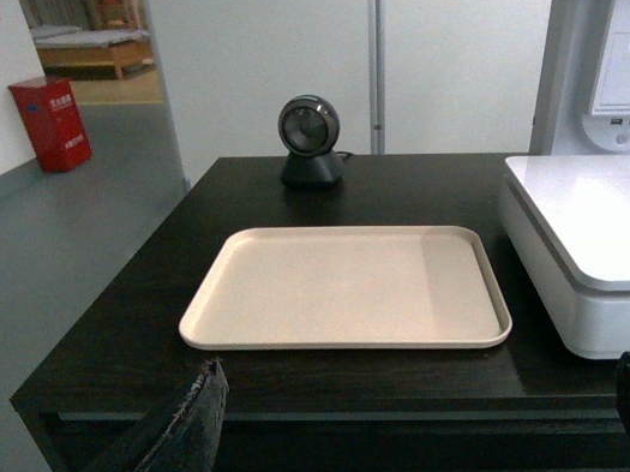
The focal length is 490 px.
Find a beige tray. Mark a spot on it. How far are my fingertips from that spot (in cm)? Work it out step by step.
Where the fingertips would meet: pixel (418, 375), depth ≈ 10.0 cm
Beige tray: pixel (317, 287), depth ≈ 50.9 cm
Ahead = object depth − fingertip depth = 50.9 − 10.0 = 40.9 cm
Right of the fingertips ≈ -7.1 cm
Down from the fingertips ≈ 0.0 cm
Distance = √(ahead² + right² + down²) = √(40.9² + (-7.1)² + 0.0²) = 41.5 cm
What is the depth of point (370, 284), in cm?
51.2
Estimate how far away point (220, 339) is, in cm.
43.9
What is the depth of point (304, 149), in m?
0.726
